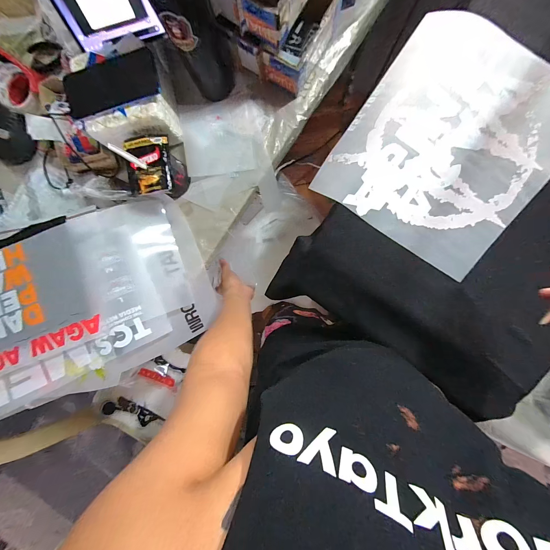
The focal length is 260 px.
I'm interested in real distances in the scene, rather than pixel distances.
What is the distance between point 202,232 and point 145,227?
0.115 metres

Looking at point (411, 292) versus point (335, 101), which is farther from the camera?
point (335, 101)

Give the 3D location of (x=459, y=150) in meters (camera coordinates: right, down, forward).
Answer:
(0.282, -0.190, 0.393)

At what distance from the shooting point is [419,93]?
15.35 inches

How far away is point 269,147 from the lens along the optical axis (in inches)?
21.73

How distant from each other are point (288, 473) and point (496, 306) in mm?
414

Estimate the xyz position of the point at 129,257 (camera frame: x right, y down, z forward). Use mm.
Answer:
(-293, -36, 517)

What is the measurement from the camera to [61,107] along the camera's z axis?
1.855 ft

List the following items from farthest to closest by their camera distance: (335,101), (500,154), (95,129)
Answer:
1. (335,101)
2. (95,129)
3. (500,154)

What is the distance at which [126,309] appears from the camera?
0.499 meters

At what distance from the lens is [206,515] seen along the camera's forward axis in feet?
0.510

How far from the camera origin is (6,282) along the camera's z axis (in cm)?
50.7

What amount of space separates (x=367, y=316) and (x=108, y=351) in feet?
1.577

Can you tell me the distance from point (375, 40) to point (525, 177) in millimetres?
954

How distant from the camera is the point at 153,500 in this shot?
0.553 feet

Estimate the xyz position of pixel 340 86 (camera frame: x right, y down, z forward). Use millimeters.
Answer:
(283, -810, 1104)

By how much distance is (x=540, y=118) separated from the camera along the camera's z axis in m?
0.381

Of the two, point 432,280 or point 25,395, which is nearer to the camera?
point 432,280

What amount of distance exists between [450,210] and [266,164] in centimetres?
35.5

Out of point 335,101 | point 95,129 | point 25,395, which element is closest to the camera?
point 95,129

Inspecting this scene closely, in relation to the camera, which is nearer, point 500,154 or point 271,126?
point 500,154

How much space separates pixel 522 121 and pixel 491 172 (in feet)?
0.275

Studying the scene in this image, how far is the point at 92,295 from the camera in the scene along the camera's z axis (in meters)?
0.484
